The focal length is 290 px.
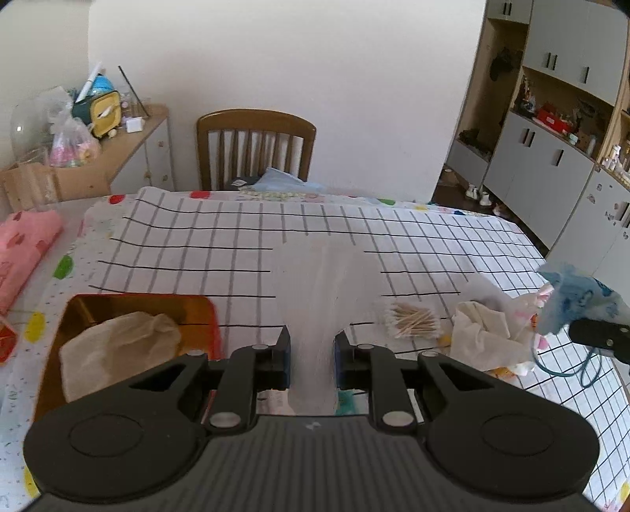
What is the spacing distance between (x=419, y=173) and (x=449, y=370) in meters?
1.441

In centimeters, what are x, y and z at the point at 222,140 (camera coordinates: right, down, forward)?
(-34.7, -46.9, 103.1)

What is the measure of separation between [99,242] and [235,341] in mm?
308

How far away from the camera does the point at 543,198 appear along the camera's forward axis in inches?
67.80

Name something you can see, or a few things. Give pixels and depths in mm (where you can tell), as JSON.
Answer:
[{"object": "thin white cloth", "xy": [327, 284], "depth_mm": 146}, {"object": "red box", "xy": [145, 303], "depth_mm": 284}, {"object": "beige cloth", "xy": [118, 343], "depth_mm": 236}, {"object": "wooden chair", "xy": [256, 146], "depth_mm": 1080}, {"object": "pink folded cloth", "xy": [24, 244]}, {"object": "crumpled cream cloth", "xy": [484, 335], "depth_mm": 321}]

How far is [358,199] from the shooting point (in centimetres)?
60.1

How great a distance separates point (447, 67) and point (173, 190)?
130.3cm

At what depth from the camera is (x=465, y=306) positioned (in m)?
0.368

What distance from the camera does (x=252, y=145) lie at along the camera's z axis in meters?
1.078

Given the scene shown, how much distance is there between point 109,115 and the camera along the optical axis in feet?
2.225

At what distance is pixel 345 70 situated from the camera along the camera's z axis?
97.0 centimetres

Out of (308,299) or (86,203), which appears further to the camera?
(86,203)

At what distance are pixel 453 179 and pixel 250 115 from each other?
7.791ft

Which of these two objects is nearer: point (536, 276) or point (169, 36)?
point (536, 276)

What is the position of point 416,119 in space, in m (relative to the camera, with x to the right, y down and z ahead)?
(0.467, -0.642, 1.154)

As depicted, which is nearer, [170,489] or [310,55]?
[170,489]

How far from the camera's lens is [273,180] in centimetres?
100.6

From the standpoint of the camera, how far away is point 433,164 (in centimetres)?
133.0
